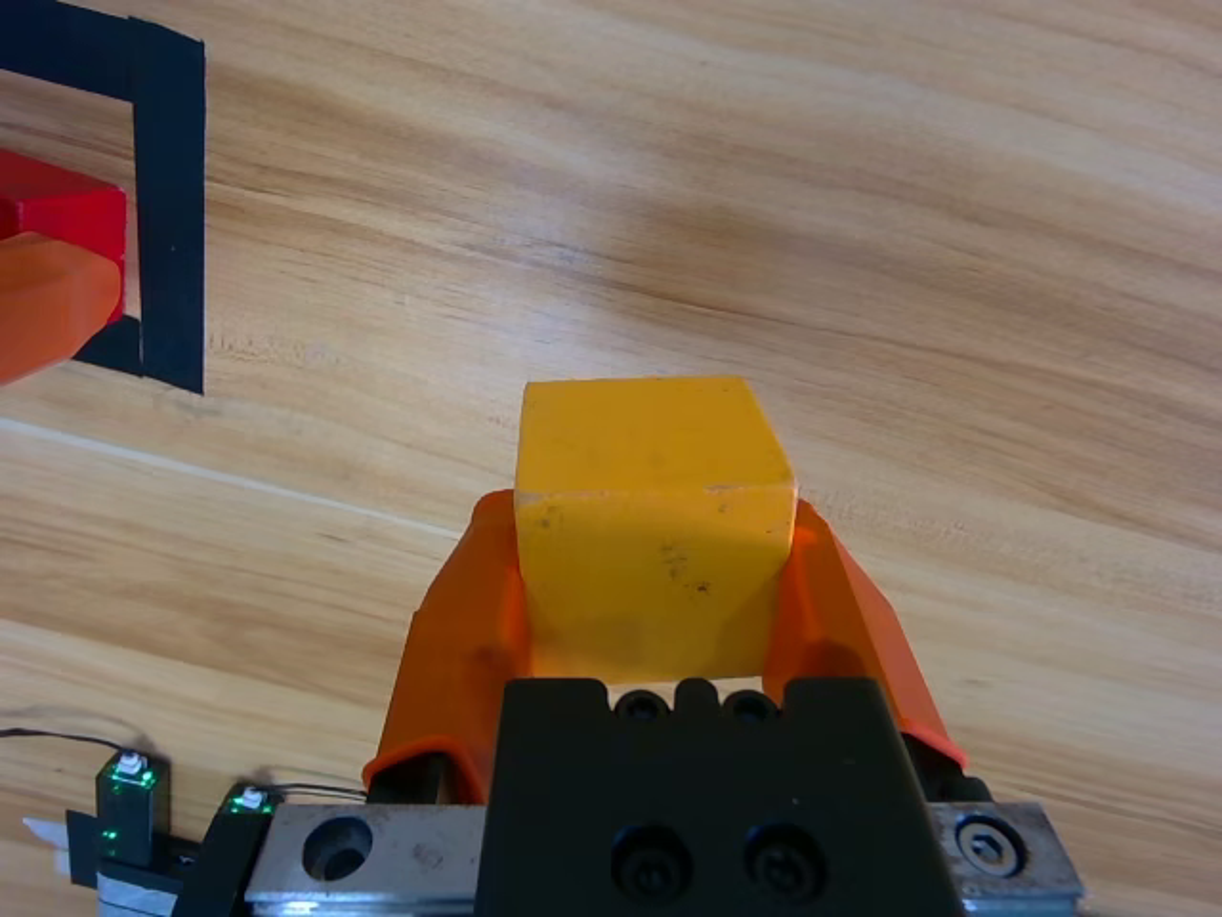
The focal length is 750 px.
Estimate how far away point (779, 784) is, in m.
0.073
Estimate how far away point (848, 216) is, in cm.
20.2
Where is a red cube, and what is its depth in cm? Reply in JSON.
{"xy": [52, 201], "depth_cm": 18.6}
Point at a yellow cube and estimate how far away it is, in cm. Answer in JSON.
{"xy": [655, 495], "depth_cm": 11.7}
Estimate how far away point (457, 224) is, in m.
0.211
